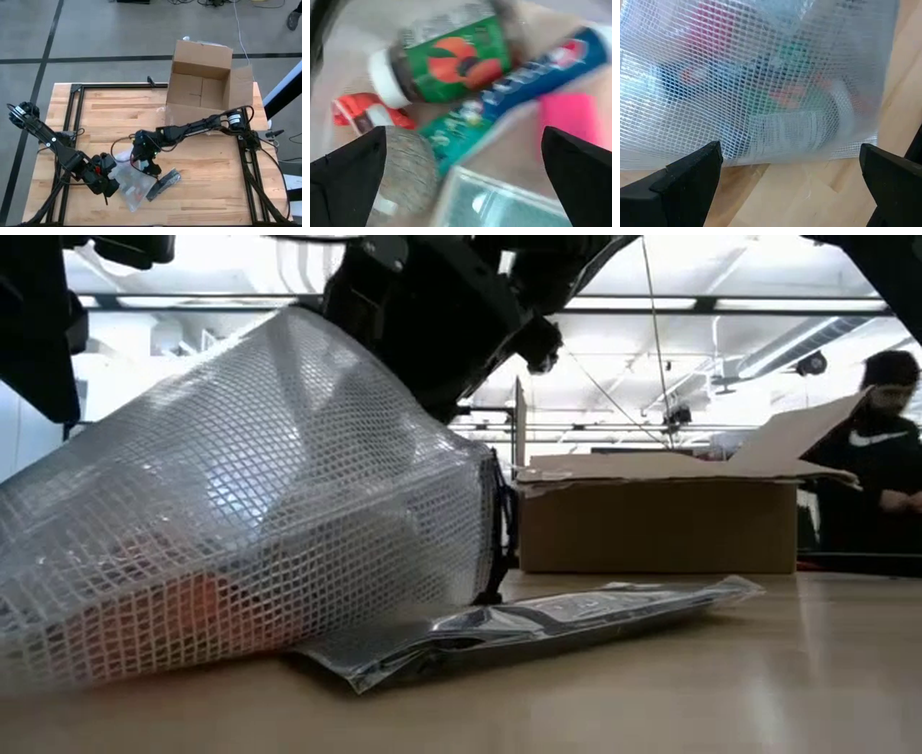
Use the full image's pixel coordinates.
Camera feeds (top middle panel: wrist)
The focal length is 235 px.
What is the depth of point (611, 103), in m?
0.176
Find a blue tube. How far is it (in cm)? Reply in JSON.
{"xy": [534, 74], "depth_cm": 17.4}
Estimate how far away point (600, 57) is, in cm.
16.8
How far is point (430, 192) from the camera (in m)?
0.175
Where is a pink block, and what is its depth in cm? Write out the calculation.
Location: (569, 120)
Opposite edges: (542, 121), (597, 118)
Apparent size = √((597 - 542)² + (121 - 118)²) = 55 px
Actual size ≈ 3.9 cm
Depth = focal length × actual size / apparent size = 235 × 3.9 / 55 = 16.7 cm
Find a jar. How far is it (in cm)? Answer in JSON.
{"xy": [448, 60], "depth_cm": 17.6}
